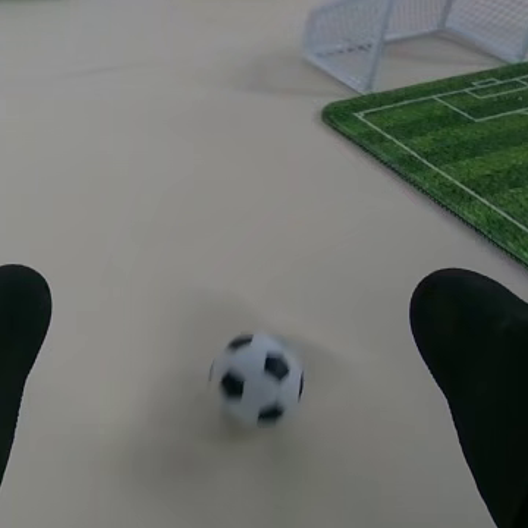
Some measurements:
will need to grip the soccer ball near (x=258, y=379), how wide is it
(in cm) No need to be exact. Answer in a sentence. The span of the soccer ball near (x=258, y=379) from edge to edge is 2 cm.
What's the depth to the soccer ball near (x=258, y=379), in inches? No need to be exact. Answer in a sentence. Seen from the camera, the soccer ball near (x=258, y=379) lies at a depth of 5 in.
